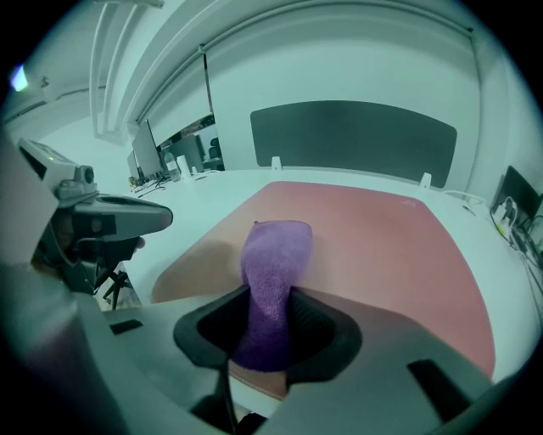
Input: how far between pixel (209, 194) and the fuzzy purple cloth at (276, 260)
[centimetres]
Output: around 36.7 cm
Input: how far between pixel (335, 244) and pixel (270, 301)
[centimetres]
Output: around 11.4 cm
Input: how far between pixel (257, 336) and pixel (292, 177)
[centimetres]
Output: around 42.0 cm
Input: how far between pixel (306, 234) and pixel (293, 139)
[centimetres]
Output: around 43.5 cm
